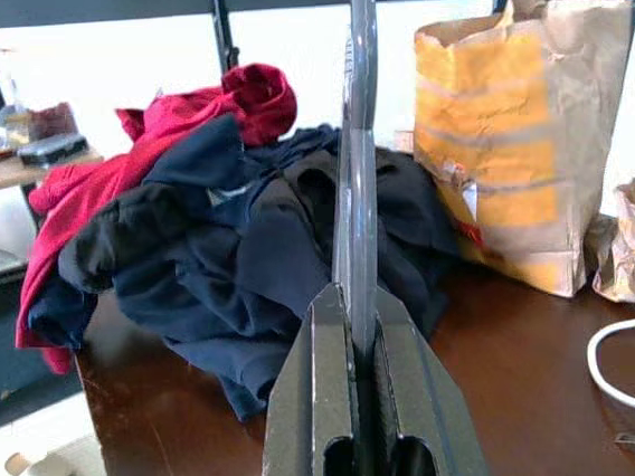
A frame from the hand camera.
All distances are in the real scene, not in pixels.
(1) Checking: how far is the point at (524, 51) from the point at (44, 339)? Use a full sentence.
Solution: Going straight from the point at (524, 51) to the point at (44, 339) covers 49.1 cm.
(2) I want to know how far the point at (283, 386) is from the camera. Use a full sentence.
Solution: The distance between the lens and the point at (283, 386) is 7.5 cm.
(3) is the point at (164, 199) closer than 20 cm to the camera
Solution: No
